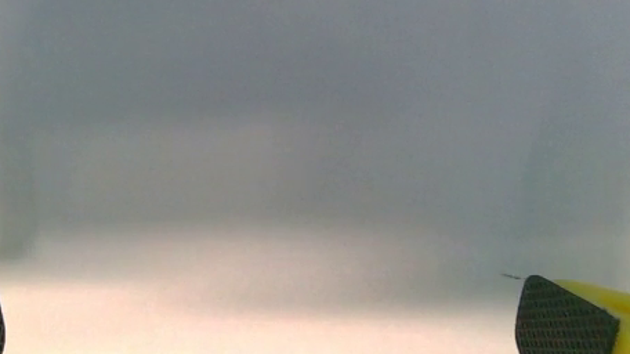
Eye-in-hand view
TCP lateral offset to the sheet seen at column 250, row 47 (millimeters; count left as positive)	2
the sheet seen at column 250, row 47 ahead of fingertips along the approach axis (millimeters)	28
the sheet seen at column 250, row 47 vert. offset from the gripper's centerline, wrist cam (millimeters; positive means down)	-37
